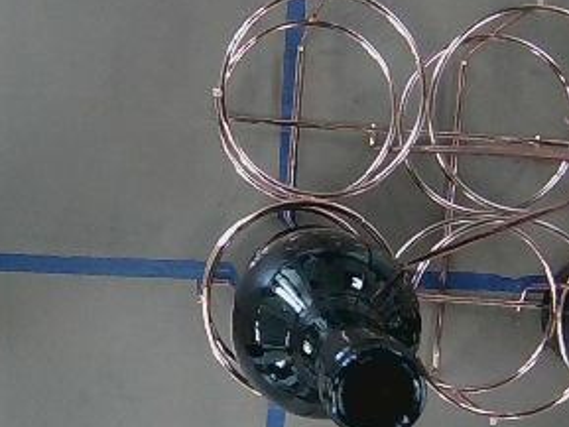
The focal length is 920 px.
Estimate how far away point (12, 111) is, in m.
0.491
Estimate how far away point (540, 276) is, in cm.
49.9
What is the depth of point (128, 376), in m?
0.503
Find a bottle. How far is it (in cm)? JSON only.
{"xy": [347, 343], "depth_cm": 26.5}
